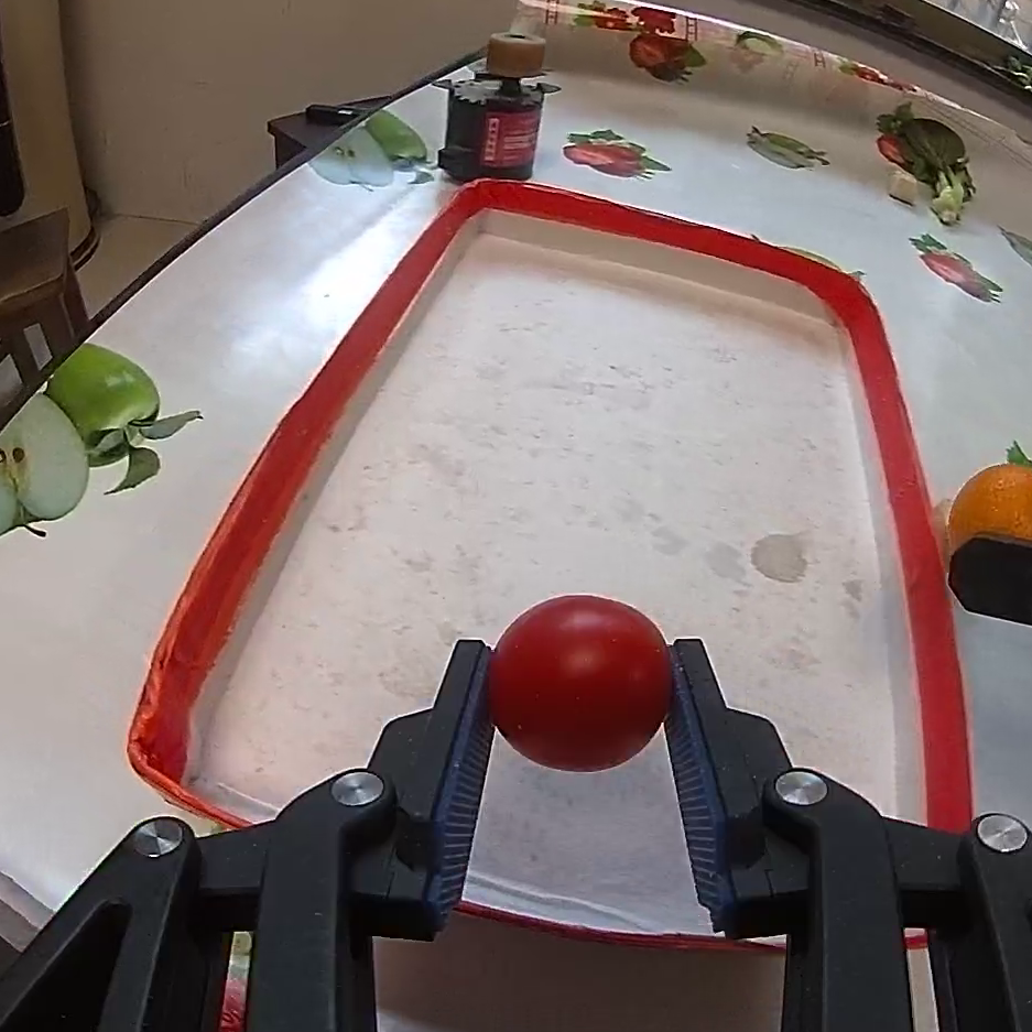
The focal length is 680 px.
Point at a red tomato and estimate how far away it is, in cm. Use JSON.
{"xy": [583, 669], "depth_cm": 10.2}
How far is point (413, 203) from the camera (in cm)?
34.5
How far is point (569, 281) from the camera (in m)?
0.309
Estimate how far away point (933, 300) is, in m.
0.386
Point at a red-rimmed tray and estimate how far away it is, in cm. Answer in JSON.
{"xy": [209, 644], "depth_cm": 15.2}
